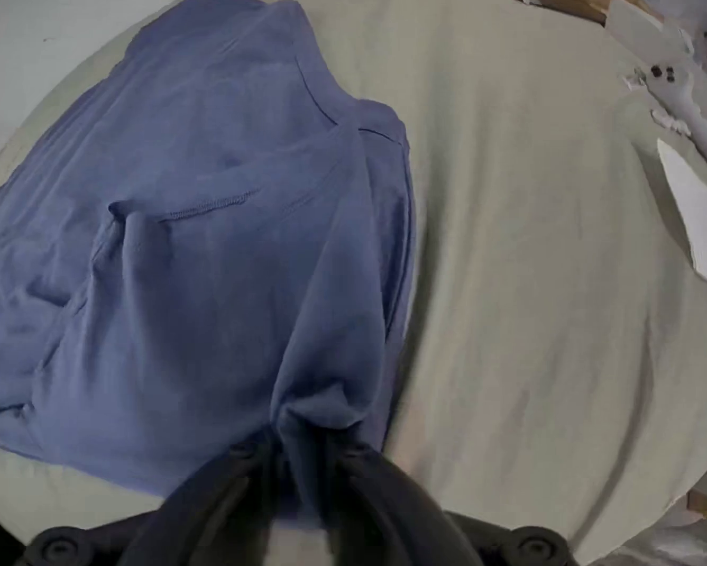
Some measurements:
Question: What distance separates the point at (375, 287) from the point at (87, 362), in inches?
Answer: 6 inches

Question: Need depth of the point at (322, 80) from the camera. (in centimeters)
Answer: 16 centimeters

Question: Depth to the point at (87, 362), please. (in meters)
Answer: 0.10 meters

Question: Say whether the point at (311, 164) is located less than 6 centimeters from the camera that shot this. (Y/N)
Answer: N

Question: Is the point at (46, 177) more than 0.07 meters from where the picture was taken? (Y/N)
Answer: Y

